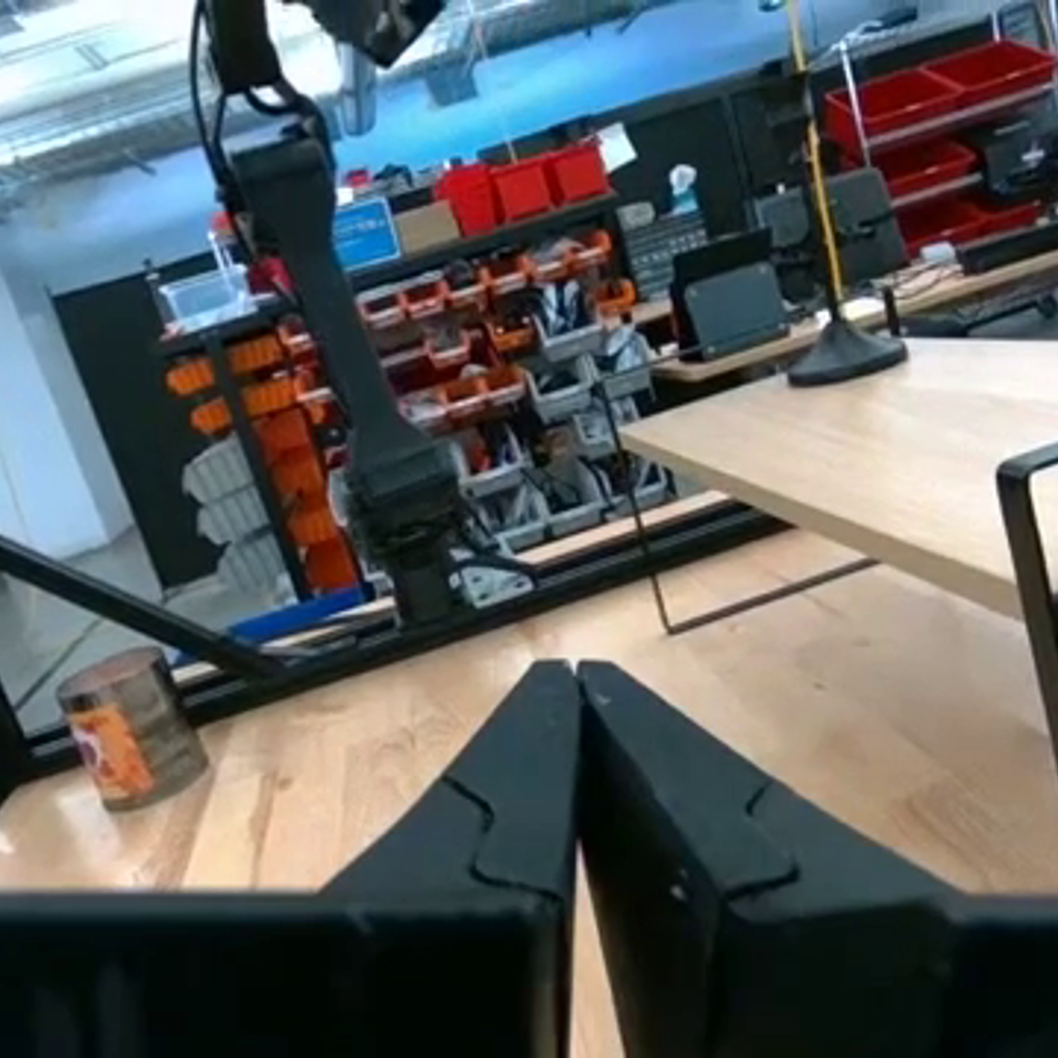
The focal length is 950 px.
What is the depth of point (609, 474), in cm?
251.7
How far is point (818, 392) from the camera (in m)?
0.539
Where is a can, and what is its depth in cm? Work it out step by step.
Position in the image: (139, 747)
Endpoints: (104, 663), (161, 798)
Span in the image = sqrt((161 - 104)**2 + (798 - 663)**2) = 147 px
Physical span ~ 10.0 cm
Distance = focal length * physical span / span in the image = 950 * 10.0 / 147 = 64.6 cm
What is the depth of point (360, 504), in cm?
74.5
